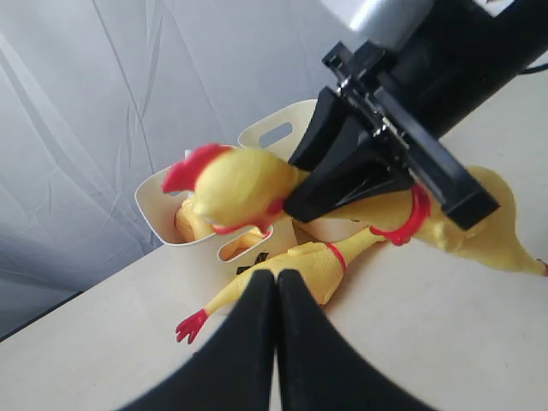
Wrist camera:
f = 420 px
What's the range from the camera to pixel (172, 217)?
Pixel (172, 217) is at a depth of 28.1 inches.
If you measured straight from pixel (487, 338) to pixel (63, 138) with a ruler, what would you get?
Straight-line distance, pixel (487, 338) to pixel (63, 138): 28.9 inches.
Guess how far pixel (450, 356) is from the lens.
The camera is separated from pixel (450, 356) by 17.7 inches.
Please verify whether the lens is less than 70 inches from pixel (63, 138).
yep
What depth does the camera see pixel (390, 301) at?
The distance between the lens and pixel (390, 301) is 20.8 inches.
